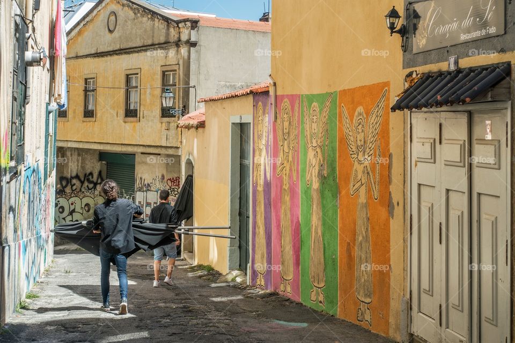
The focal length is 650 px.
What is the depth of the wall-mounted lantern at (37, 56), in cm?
848.4
